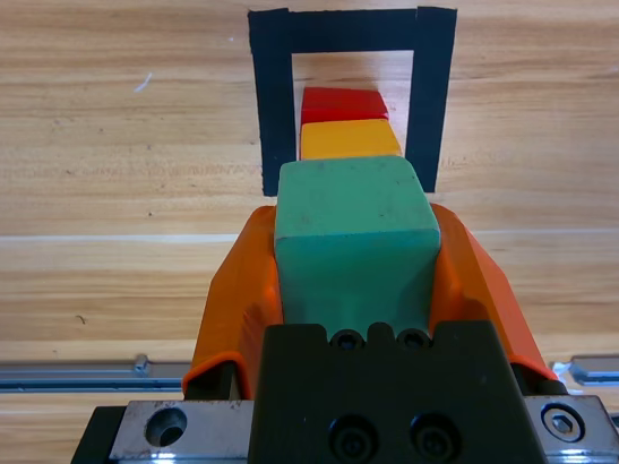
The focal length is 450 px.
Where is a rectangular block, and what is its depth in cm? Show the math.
Location: (358, 229)
Endpoints: (275, 251), (440, 240)
Size in pixels = √((440 − 275)² + (251 − 240)²) = 165 px
True size ≈ 4.1 cm
Distance from the camera = focal length × true size ÷ size in pixels = 450 × 4.1 ÷ 165 = 11.2 cm
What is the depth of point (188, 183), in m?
0.26
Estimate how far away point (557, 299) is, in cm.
30.7
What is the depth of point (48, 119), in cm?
24.4
